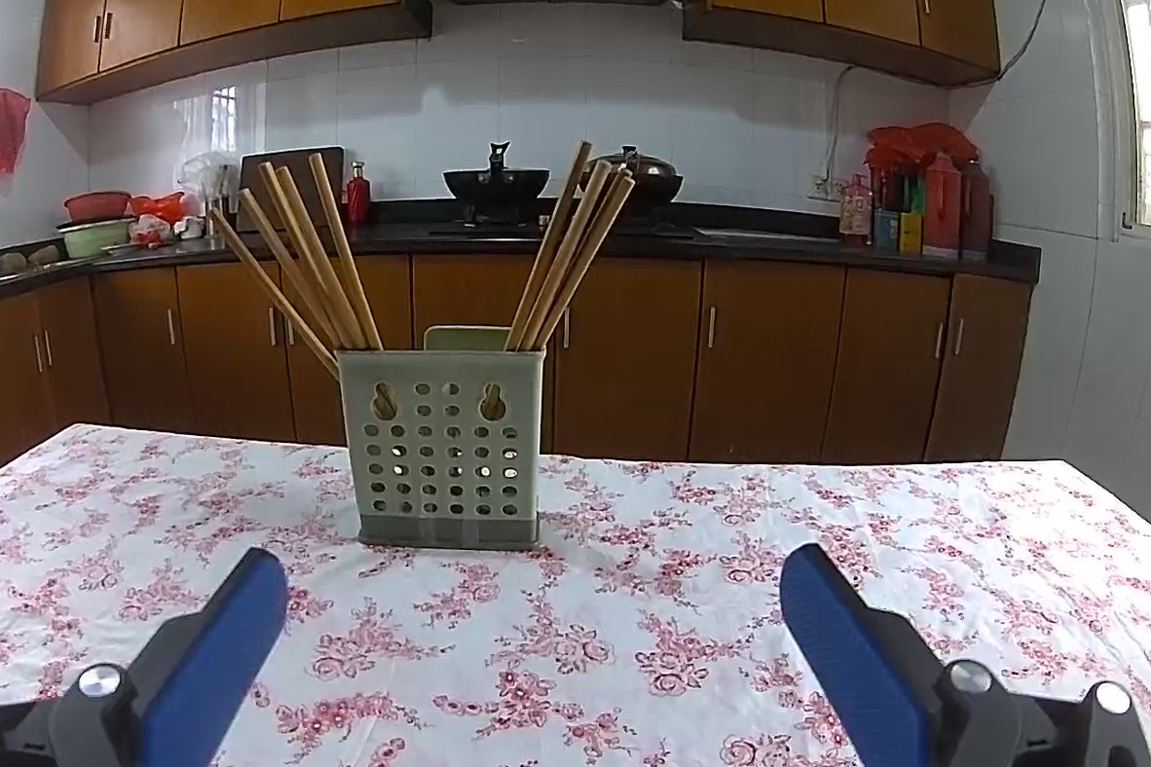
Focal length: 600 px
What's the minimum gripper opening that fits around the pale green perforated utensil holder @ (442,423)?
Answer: About 127 mm.
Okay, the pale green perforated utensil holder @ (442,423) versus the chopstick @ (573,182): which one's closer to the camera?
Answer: It's the chopstick.
